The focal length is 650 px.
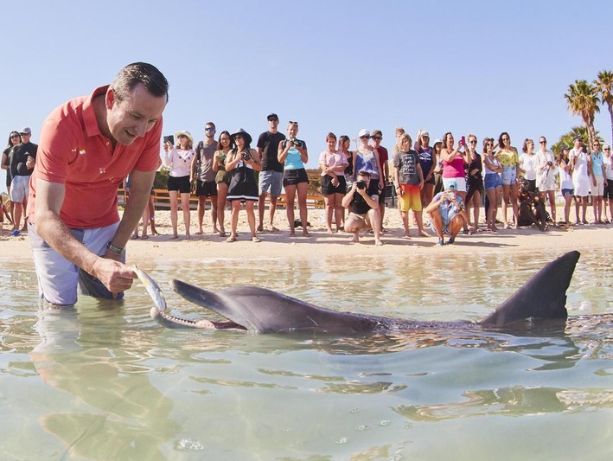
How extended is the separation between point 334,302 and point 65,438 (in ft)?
11.9

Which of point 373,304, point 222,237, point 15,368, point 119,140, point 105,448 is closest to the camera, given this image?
point 105,448

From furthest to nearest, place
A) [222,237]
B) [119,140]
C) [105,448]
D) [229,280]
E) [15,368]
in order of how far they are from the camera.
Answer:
[222,237] → [229,280] → [119,140] → [15,368] → [105,448]

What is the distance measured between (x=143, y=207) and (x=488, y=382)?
286cm

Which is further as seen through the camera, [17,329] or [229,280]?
[229,280]

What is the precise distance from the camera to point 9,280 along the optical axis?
7073 mm

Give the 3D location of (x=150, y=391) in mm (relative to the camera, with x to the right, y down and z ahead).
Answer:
(-658, 680, 2763)

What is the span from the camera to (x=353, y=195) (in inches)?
450

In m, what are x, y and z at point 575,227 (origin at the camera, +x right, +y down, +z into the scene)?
(6.34, -0.08, 15.45)

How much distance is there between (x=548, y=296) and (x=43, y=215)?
313 cm

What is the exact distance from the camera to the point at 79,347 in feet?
11.8

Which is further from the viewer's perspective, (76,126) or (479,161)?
(479,161)

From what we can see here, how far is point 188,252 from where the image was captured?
10.2 meters

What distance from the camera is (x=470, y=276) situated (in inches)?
297

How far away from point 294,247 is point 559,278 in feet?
22.8

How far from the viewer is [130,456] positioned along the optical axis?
84.2 inches

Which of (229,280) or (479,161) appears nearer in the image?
(229,280)

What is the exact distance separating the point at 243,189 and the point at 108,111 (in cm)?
712

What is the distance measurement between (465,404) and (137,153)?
9.61 feet

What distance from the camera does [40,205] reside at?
3.95 m

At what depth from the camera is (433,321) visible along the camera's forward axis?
4370 mm

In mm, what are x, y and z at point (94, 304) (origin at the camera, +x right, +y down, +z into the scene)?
(-1647, 578, 5081)

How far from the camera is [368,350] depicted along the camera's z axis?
347 cm
